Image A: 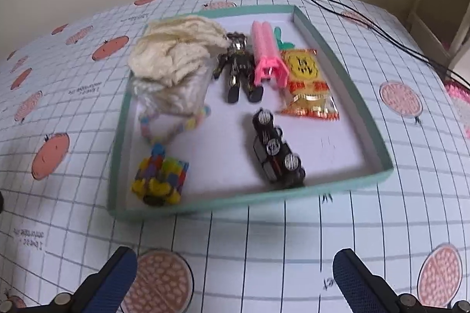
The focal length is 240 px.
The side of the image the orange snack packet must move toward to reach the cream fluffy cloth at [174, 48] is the left.
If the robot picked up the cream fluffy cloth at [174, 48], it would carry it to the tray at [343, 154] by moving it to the right in the frame.
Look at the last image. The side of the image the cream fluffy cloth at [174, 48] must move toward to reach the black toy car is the right.
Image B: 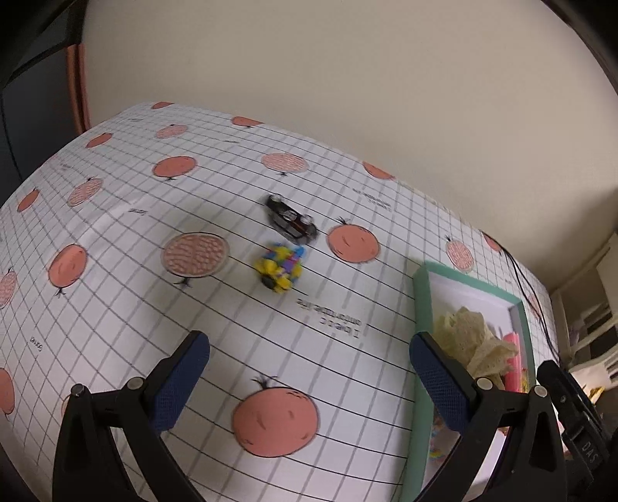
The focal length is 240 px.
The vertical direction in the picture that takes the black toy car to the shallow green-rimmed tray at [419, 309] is down.
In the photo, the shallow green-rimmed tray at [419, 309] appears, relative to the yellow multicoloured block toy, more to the right.
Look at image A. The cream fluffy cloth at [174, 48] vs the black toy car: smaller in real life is the black toy car.
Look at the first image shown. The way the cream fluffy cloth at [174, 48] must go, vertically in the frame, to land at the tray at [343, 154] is down.
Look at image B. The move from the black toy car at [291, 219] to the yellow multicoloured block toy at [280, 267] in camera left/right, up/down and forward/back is 0.01 metres to the left, 0.05 metres down and 0.04 metres back.
